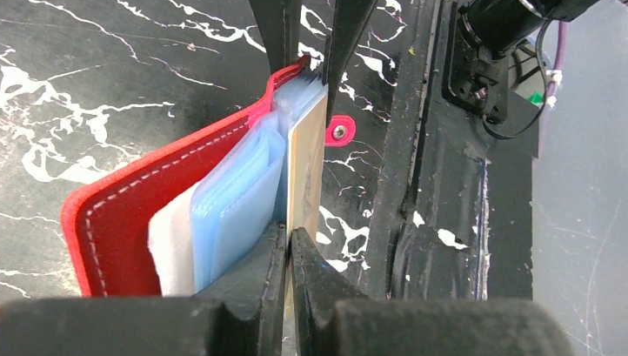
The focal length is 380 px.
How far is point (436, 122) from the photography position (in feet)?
1.114

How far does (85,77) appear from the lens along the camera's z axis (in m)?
0.226

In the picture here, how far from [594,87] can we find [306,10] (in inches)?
14.54

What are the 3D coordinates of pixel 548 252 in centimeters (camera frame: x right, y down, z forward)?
(20.5, 6.6, 33.6)

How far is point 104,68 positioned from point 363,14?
175 mm

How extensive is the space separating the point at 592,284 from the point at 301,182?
343 millimetres

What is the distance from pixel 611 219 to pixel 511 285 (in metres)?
0.169

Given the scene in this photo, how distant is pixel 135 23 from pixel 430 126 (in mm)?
246

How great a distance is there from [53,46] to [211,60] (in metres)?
0.098

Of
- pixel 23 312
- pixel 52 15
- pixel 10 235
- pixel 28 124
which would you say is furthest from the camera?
pixel 52 15

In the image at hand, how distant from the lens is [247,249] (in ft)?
0.367

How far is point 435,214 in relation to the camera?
30.5 centimetres

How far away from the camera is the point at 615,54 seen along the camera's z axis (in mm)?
509

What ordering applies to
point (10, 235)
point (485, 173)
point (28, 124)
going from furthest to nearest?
point (485, 173) > point (28, 124) > point (10, 235)

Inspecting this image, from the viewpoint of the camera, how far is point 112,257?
8.1cm

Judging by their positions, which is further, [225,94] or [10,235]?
[225,94]

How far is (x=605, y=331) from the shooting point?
332 millimetres

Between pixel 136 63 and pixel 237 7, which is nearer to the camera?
pixel 136 63

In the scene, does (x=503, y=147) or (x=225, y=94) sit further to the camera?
(x=503, y=147)

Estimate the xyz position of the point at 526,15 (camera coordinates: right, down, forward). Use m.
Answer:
(0.187, -0.143, 0.342)

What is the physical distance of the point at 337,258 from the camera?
254 millimetres

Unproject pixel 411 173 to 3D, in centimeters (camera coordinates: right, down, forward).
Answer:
(7.9, -0.3, 31.0)

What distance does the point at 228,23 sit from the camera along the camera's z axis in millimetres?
282
